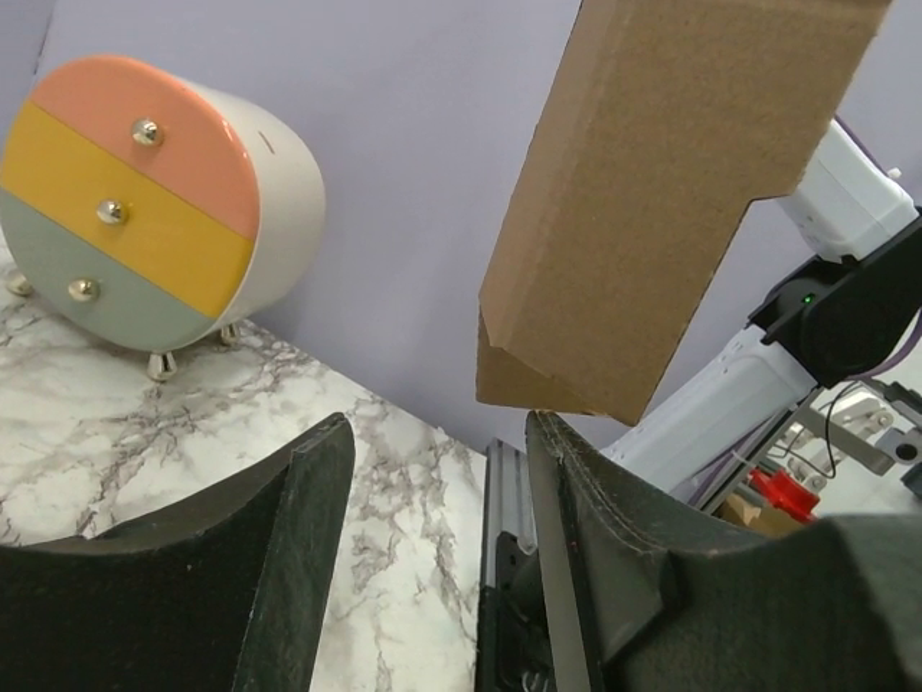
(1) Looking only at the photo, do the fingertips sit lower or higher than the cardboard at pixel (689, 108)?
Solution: lower
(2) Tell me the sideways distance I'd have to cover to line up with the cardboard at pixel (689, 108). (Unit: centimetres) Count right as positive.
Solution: 4.0
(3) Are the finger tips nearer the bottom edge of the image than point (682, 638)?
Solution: no
